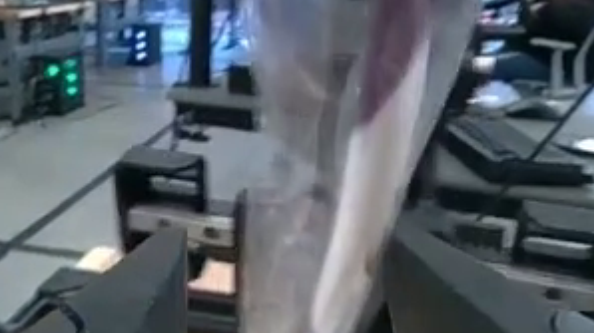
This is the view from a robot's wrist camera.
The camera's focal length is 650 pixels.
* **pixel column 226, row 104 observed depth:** 113 centimeters.
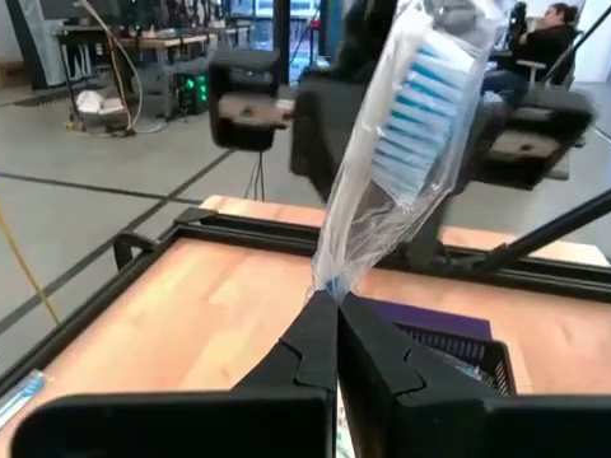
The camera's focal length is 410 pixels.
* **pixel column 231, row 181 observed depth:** 309 centimeters.
